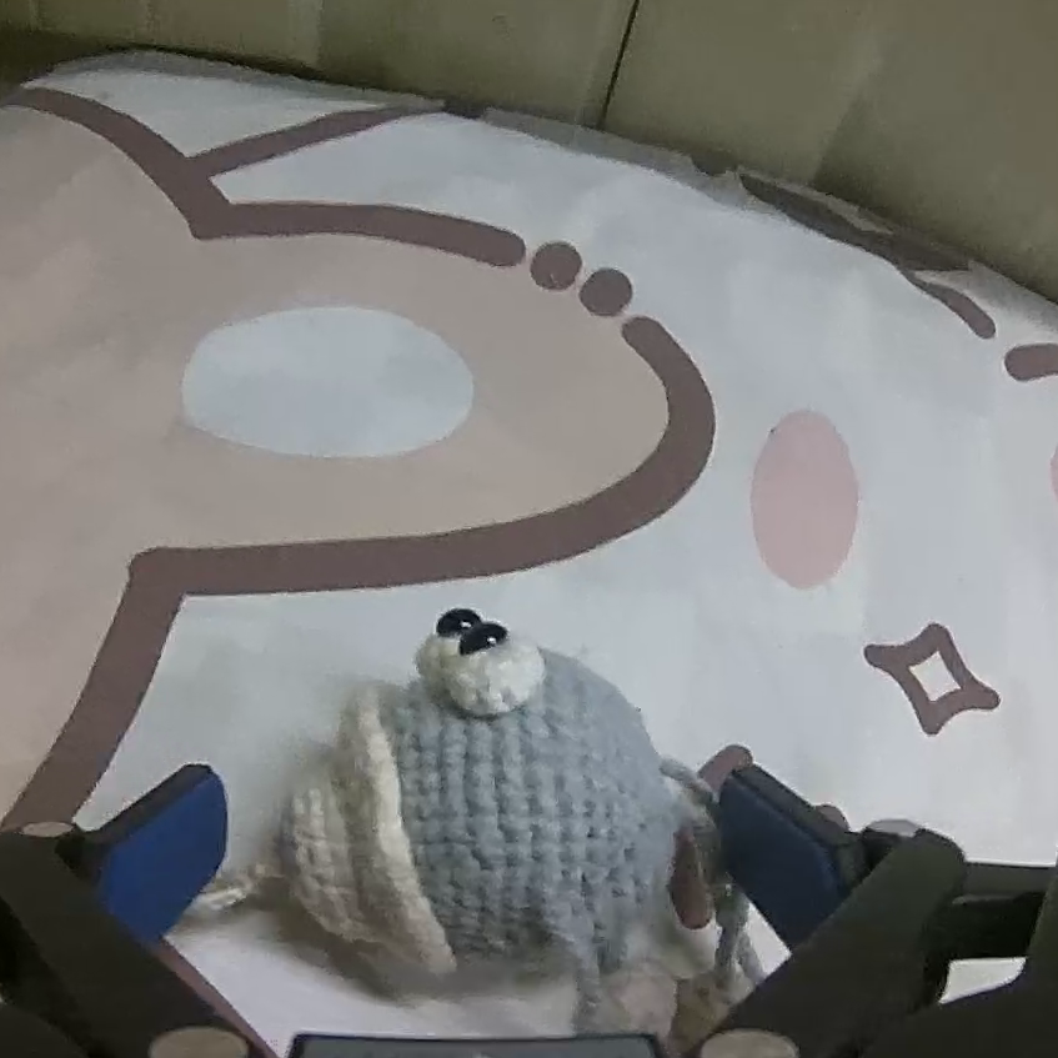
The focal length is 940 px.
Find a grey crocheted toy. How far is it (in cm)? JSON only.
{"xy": [500, 806], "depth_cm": 11.9}
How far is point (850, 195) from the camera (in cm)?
25.6
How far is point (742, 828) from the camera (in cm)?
13.0
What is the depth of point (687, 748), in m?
0.174
